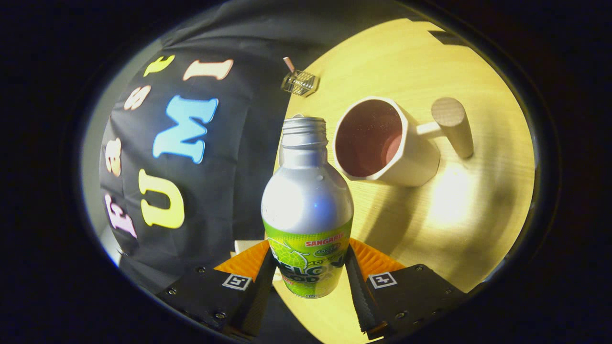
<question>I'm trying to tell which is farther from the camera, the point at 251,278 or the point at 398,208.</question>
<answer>The point at 398,208.</answer>
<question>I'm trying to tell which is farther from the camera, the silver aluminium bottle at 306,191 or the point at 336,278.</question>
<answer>The point at 336,278.</answer>
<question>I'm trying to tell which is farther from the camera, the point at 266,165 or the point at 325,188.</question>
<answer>The point at 266,165.</answer>
